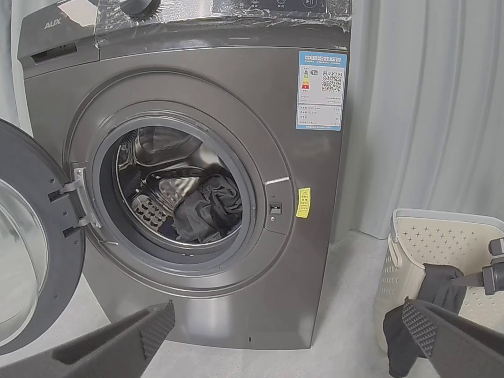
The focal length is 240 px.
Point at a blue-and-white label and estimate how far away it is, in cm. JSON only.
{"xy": [323, 71], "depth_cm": 31.8}
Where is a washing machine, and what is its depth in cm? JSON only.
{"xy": [176, 171], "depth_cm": 70.6}
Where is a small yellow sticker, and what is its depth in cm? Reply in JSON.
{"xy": [304, 191], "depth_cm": 39.2}
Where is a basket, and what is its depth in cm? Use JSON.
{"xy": [423, 236], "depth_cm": 67.2}
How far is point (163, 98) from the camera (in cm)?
34.1
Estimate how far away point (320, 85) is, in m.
0.33
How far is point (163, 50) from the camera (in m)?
0.30
